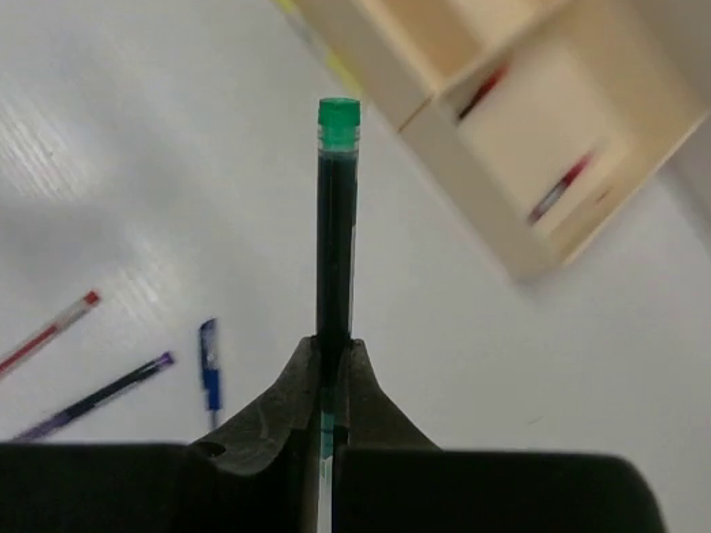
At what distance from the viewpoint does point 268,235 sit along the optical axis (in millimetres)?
418

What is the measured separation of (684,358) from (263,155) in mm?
459

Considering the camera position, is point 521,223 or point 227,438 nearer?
point 227,438

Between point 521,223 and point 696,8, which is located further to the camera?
point 696,8

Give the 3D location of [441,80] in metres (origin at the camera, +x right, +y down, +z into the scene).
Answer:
(0.077, -0.167, 0.484)

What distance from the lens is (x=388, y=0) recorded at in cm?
47.3

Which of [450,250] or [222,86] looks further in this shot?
[450,250]

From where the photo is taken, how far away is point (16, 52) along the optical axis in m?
0.382

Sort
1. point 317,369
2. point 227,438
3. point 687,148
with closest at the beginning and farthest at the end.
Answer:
point 227,438
point 317,369
point 687,148

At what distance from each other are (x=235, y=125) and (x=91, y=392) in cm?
22.5

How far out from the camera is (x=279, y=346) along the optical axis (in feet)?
1.332

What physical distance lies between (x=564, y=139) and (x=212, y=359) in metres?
0.391

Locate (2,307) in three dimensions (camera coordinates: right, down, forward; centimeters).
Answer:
(-23.6, 2.8, 35.1)

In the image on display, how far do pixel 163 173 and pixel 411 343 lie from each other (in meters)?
0.235

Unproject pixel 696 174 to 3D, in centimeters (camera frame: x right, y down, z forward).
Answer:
(34.6, -9.3, 54.0)

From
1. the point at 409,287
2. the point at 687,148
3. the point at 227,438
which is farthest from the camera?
the point at 687,148

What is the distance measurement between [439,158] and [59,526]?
17.17 inches

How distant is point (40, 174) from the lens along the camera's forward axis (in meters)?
0.373

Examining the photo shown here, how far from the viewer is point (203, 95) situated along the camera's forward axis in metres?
0.421

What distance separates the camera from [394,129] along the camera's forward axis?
465 mm

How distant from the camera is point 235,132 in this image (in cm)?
42.4

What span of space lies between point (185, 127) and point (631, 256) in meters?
0.437

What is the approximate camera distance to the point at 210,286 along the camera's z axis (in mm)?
397
